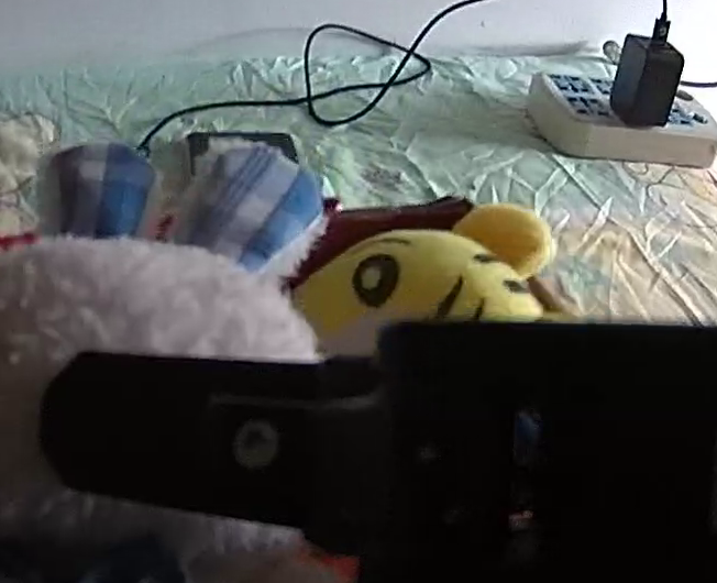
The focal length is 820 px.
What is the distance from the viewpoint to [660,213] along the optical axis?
1.957ft

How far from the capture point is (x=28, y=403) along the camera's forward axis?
4.42 inches

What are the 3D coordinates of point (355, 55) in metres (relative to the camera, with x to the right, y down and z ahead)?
(0.002, -0.213, 0.721)

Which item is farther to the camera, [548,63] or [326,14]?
[548,63]

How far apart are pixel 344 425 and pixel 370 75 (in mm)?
648

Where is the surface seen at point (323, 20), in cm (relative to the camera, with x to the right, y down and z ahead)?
(-2.5, -23.9, 69.8)

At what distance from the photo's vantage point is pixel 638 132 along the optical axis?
2.078ft

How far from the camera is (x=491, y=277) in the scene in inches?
9.69

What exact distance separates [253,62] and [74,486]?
621 mm

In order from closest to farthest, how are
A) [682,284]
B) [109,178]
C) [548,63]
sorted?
[109,178] < [682,284] < [548,63]

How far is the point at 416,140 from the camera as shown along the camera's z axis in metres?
0.616

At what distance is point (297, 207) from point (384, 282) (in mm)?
66

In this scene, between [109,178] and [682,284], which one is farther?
[682,284]

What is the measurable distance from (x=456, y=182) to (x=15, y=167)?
305mm

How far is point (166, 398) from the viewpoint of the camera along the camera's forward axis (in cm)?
9.2

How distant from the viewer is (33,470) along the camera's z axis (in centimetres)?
10.9

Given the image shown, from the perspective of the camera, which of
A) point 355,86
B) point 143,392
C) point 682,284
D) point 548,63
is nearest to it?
point 143,392

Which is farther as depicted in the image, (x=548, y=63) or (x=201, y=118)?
(x=548, y=63)

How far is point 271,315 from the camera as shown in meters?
0.130

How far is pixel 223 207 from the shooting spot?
0.180 m

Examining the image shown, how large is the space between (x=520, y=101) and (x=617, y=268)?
0.231 metres

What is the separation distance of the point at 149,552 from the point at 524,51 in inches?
30.08

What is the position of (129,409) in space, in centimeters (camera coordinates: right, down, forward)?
(-2.8, 1.4, 9.6)
